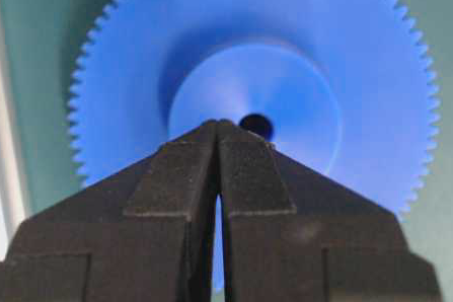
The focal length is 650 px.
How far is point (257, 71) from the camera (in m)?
0.21
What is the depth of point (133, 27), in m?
0.22
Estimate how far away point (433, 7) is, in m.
0.23
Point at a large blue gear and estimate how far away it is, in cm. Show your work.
Pixel: (329, 18)
Edges: (82, 49), (433, 82)
Span in the image = √((433 - 82)² + (82 - 49)²) = 353 px
Actual span ≈ 12.3 cm
Distance from the camera = focal length · actual span / span in the image = 650 · 12.3 / 353 = 22.6 cm
